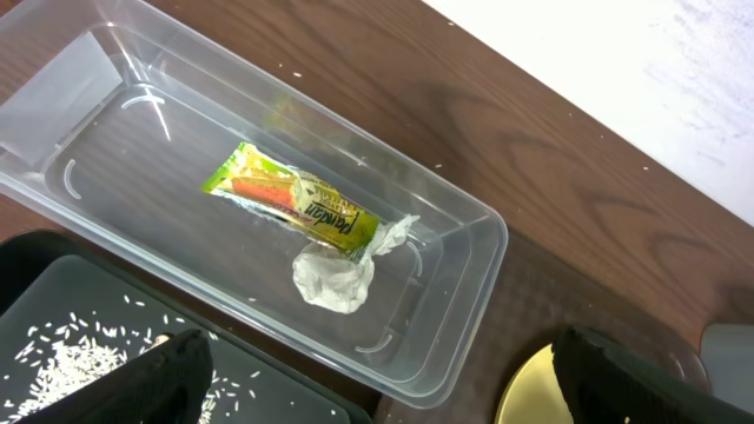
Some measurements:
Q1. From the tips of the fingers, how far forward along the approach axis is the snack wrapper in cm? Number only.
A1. 21

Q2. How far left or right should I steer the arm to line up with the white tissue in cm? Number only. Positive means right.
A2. -3

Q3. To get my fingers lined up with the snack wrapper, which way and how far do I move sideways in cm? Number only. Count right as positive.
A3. -8

